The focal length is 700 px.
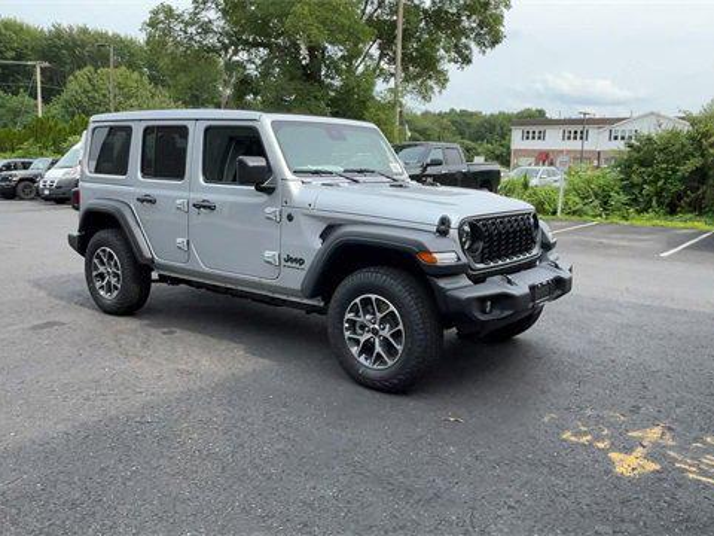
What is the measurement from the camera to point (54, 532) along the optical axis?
116 inches

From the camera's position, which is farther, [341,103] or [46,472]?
[341,103]

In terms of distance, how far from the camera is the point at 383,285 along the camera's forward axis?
15.0 feet

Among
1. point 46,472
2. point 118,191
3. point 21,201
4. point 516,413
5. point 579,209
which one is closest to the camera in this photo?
point 46,472

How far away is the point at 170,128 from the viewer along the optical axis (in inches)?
238

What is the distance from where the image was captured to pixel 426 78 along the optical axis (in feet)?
107

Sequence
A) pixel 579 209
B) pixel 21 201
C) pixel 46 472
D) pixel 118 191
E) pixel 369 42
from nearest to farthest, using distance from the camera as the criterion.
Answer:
pixel 46 472, pixel 118 191, pixel 579 209, pixel 21 201, pixel 369 42

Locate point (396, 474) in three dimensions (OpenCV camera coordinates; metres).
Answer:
(0.20, 1.04, 3.52)

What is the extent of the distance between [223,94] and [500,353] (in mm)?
25800

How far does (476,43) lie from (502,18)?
1.57 meters

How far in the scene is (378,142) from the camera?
6.27 metres

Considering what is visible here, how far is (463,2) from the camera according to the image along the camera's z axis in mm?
30854

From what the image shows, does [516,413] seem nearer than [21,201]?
Yes

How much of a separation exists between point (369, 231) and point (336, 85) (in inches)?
928

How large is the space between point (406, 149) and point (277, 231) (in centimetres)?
1196

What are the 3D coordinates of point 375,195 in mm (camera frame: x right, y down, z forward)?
(131, -508, 4895)

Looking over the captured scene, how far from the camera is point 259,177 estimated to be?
5.15 metres

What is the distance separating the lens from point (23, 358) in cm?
537

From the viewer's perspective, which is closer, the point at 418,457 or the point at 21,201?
the point at 418,457

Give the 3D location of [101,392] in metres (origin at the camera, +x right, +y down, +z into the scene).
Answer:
(-1.70, 0.83, 4.63)

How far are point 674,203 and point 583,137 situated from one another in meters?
58.1

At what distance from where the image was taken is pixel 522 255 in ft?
16.8

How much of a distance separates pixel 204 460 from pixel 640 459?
233cm
